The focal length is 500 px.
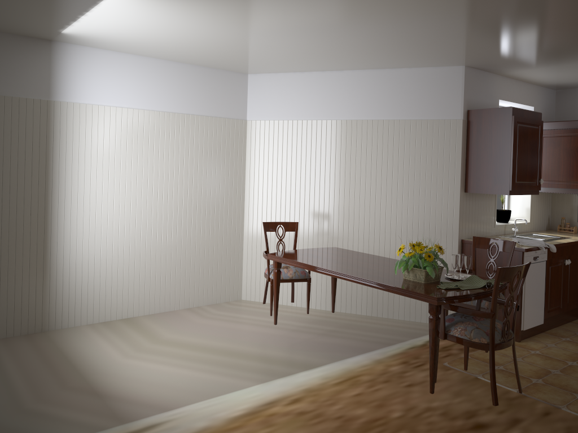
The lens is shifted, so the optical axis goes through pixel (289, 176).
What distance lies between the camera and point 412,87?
4.83 m

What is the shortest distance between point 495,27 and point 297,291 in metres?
3.15

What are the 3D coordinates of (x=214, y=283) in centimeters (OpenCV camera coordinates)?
(-78, 112, 521)

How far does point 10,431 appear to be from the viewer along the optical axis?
264 centimetres

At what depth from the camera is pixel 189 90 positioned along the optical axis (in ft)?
16.3

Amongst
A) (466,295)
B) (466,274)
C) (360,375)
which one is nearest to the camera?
(466,295)

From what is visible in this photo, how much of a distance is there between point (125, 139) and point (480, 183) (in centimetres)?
329

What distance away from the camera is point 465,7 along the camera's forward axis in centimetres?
304

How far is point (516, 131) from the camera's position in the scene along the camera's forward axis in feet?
14.5

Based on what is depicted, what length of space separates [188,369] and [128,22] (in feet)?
8.23

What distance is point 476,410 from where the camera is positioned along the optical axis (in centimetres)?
303

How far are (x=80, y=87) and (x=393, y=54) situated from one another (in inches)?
108

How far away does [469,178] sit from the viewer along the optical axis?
4683 millimetres

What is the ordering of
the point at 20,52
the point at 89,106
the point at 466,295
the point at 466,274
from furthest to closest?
the point at 89,106 > the point at 20,52 > the point at 466,274 > the point at 466,295

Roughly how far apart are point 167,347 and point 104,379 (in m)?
0.68

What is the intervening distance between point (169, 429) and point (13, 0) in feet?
9.09

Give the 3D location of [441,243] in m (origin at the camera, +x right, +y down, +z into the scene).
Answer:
(1.45, 0.64, 4.73)

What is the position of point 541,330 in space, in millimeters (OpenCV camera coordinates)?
(2302, 1400, 4547)

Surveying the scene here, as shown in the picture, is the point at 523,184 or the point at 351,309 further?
the point at 351,309

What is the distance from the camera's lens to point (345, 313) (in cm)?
503

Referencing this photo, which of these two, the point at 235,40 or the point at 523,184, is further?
the point at 523,184

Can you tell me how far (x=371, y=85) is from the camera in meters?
4.96
